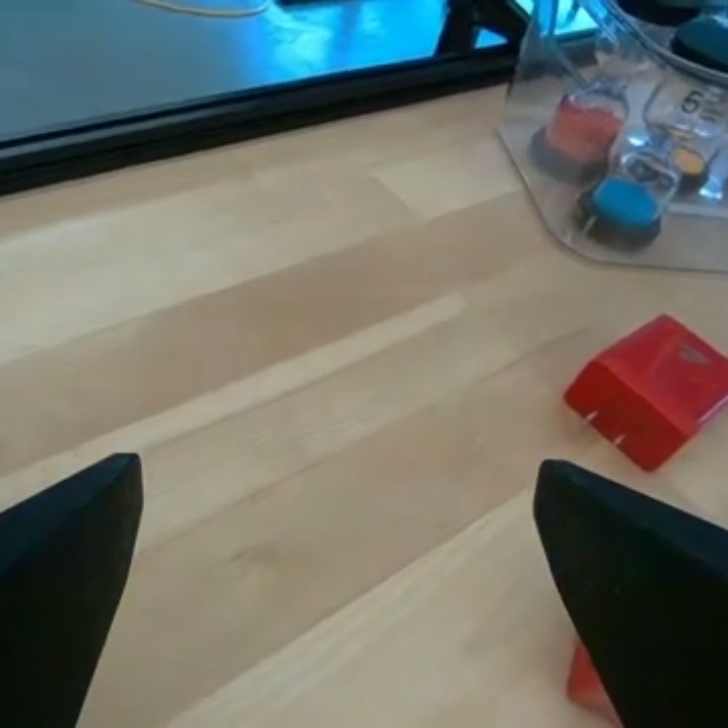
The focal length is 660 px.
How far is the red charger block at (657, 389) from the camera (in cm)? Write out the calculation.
Physical size ≈ 4.4 cm
Edges: (613, 345), (697, 429)
Size in pixels = √((697 − 613)² + (429 − 345)²) = 119 px
Distance = focal length × physical size / size in pixels = 660 × 4.4 / 119 = 24.4 cm
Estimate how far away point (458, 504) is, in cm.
23.9
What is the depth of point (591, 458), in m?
0.261
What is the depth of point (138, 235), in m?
0.305
